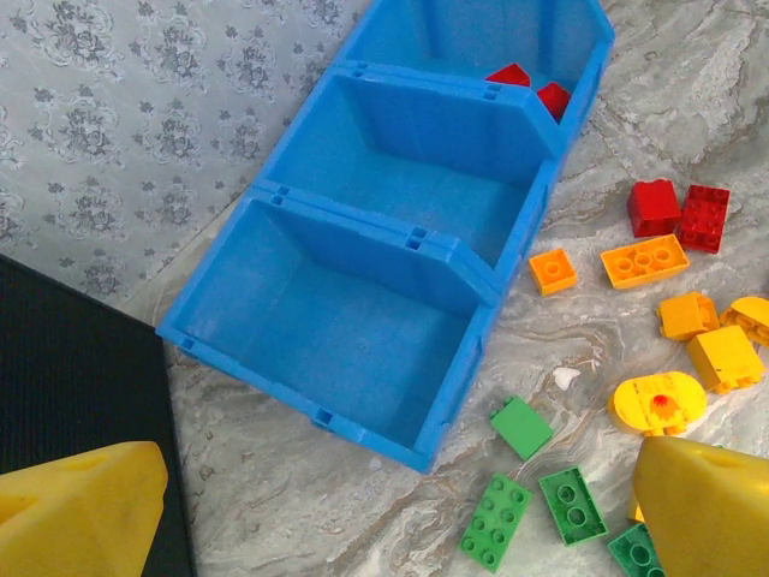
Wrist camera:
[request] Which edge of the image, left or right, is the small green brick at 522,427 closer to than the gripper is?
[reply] right
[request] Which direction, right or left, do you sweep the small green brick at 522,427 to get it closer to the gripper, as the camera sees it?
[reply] left
